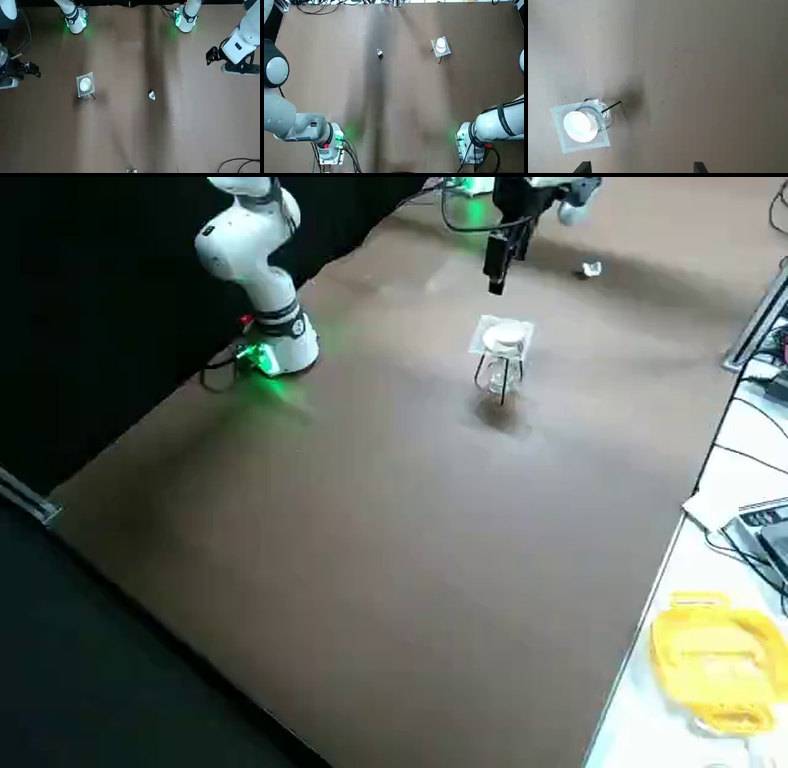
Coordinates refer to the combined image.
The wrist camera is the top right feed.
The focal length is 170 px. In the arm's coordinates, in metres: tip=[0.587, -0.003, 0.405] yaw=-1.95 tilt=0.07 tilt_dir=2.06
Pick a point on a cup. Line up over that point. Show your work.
Cup: at (580, 123)
Spot straight below the gripper: (657, 99)
Gap right in the image: about -0.181 m
Gap up in the image: about -0.039 m
Image right, in the arm's axes = (cos(yaw), sin(yaw)) = (cos(-1.95), sin(-1.95)) = (-0.370, -0.929)
Image up, in the arm's axes = (-sin(yaw), cos(yaw)) = (0.929, -0.370)
Move = gap right * image right + gap up * image up = -0.181 * (-0.370, -0.929) + (-0.039) * (0.929, -0.370) = (0.031, 0.183) m
New position = tip + move = (0.587, -0.003) + (0.031, 0.183) = (0.618, 0.180) m
Length of the move = sqrt(0.031^2 + 0.183^2) = 0.186 m
Lined up already (within 0.02 m)? 0.186 >= 0.02, so no
